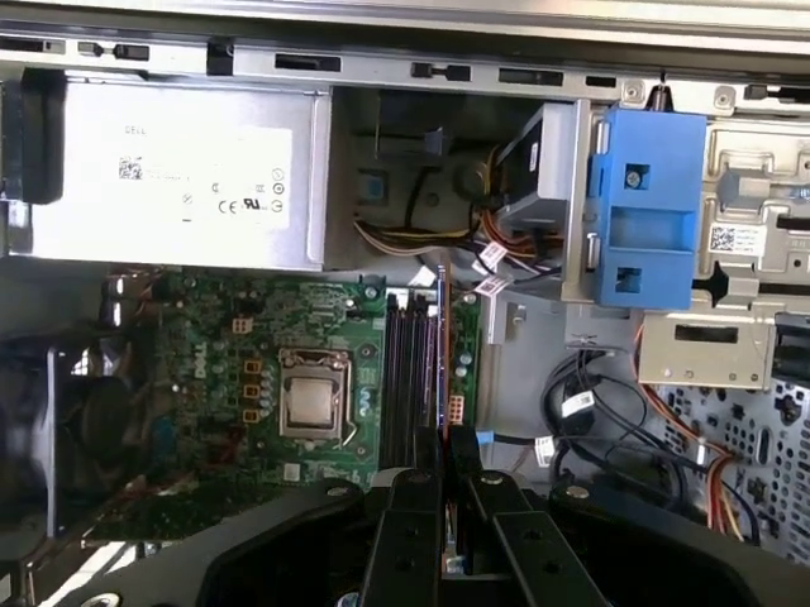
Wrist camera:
### Quick check: the processor socket wider than 4.5 inches? Write 1 for yes and 0 for no.
0

